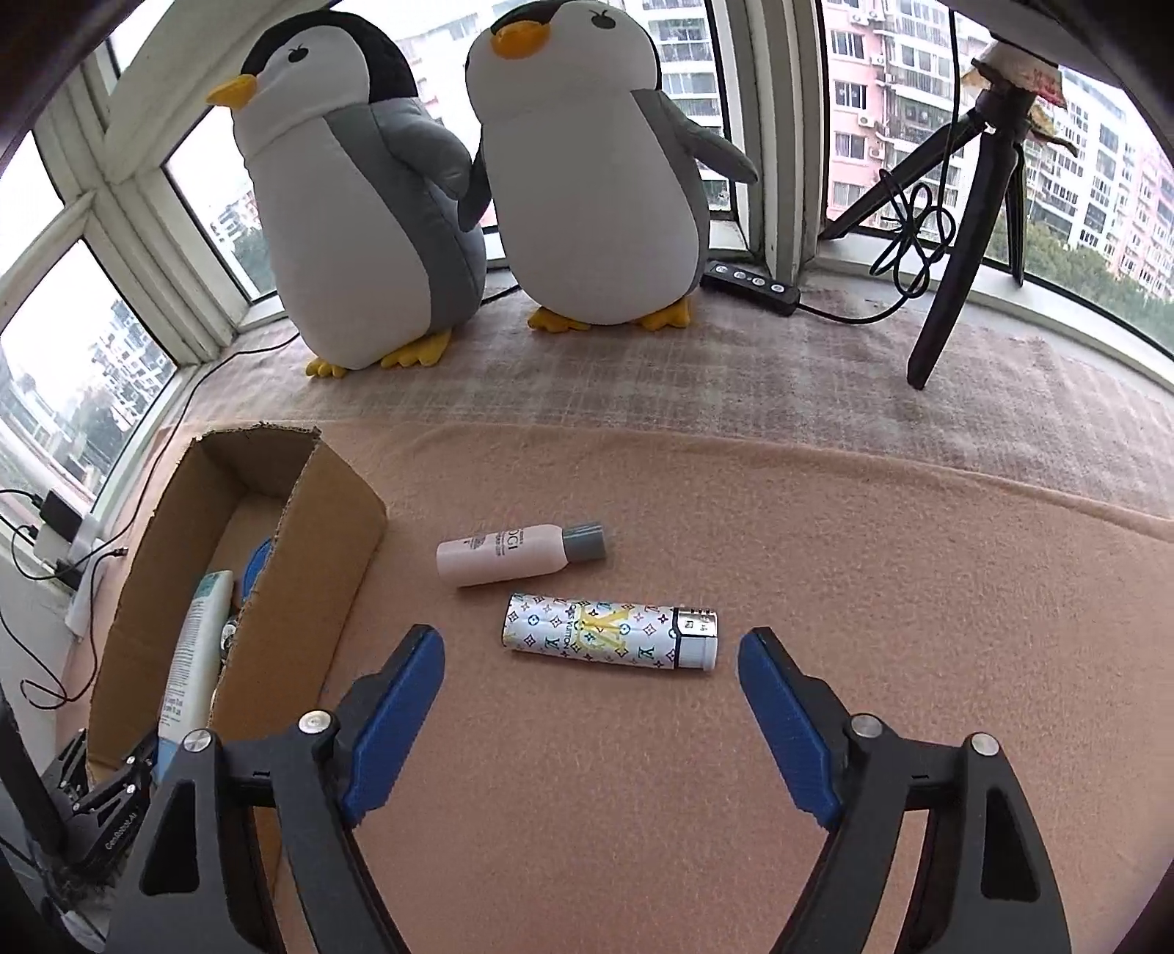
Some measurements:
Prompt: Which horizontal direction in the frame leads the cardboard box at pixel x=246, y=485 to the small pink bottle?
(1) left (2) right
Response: 2

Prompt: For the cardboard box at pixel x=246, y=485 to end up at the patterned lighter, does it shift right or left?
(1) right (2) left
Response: 1

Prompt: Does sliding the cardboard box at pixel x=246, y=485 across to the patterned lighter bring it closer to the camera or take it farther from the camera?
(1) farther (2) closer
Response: 2

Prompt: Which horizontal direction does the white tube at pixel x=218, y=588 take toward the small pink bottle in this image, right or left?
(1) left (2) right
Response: 2

